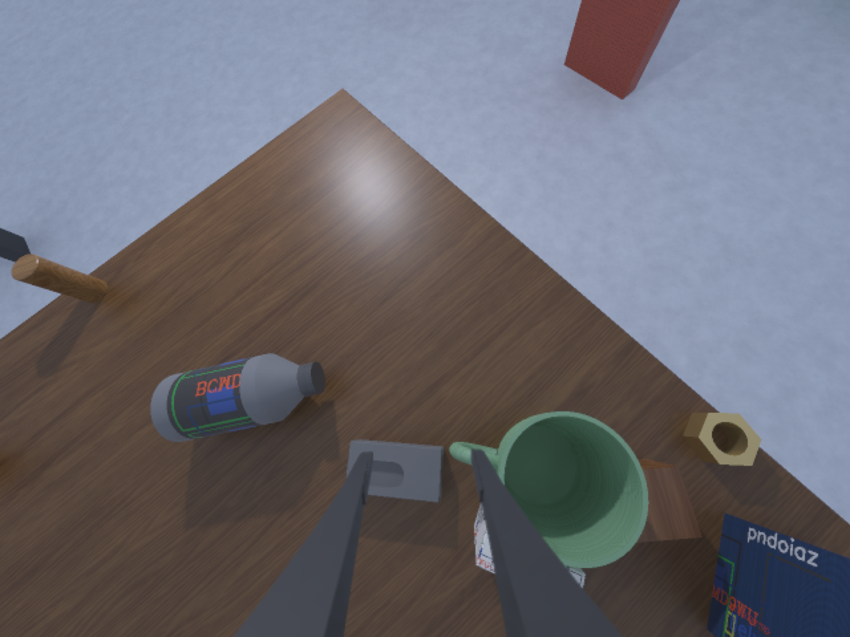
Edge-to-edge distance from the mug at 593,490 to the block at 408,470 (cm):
1.6
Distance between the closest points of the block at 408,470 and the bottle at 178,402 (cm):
5.0
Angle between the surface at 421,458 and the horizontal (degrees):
0
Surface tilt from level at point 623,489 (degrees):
88
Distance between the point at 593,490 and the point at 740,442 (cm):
13.0
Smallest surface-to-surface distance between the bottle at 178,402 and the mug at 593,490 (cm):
12.7
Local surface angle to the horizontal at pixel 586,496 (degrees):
83
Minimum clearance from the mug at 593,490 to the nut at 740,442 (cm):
8.7
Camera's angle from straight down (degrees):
19
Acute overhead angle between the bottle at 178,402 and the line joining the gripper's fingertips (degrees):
10
